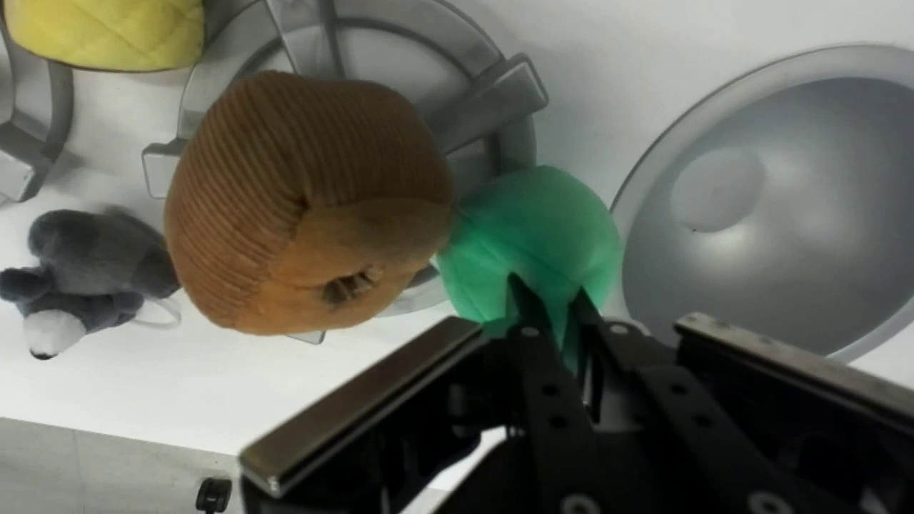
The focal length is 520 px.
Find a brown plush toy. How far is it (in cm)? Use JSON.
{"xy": [312, 191], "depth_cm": 11.9}
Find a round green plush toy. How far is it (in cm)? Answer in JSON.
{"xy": [534, 230], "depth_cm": 15.5}
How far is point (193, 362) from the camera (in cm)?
25.0
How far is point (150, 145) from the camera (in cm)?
18.5
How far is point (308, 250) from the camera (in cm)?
12.4
